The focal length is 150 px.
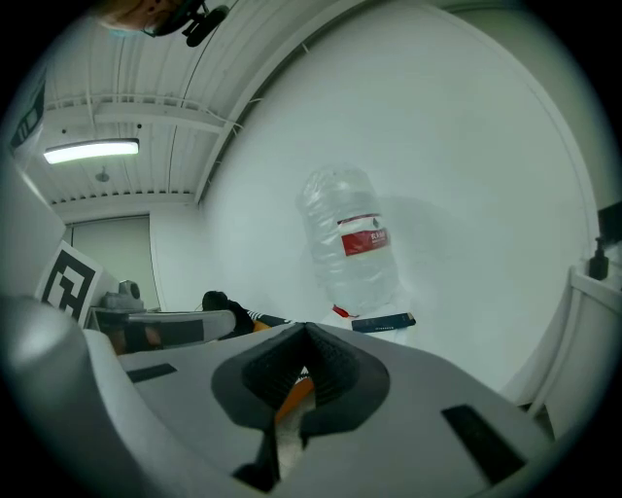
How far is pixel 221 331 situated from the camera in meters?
0.122

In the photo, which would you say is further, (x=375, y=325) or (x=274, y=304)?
(x=274, y=304)

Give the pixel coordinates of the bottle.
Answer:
(352, 254)

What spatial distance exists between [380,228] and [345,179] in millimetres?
174

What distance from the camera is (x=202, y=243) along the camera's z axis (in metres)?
2.505

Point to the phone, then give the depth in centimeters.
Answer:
[384, 322], 35.0 centimeters

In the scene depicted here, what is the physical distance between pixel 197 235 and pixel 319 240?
3.002m

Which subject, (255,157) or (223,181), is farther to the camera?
(223,181)

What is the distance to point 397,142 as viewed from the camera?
461 mm

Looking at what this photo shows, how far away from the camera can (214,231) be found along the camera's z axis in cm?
204.4

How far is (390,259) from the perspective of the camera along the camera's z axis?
0.402m

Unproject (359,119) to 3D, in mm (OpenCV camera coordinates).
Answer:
(242, -632, 535)

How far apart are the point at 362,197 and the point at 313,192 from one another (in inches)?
5.85

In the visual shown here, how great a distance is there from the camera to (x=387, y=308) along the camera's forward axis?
41.4 cm

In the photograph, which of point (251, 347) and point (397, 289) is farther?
point (397, 289)

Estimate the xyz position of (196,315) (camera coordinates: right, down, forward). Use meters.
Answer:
(-0.101, 0.058, 0.108)

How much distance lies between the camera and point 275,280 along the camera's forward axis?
3.674 ft

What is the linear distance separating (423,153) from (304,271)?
0.837m

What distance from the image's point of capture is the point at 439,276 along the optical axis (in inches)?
17.14
